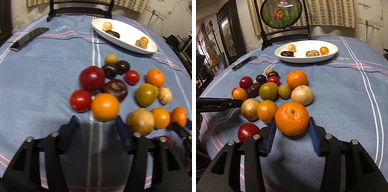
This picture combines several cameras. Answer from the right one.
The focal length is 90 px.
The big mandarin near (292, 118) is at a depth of 10.0 centimeters.
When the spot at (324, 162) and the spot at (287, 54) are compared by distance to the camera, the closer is the spot at (324, 162).
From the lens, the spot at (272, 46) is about 54.8 centimeters away.
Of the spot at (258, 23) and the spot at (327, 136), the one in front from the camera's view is the spot at (327, 136).
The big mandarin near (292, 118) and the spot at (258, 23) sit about 156.9 centimeters from each other.
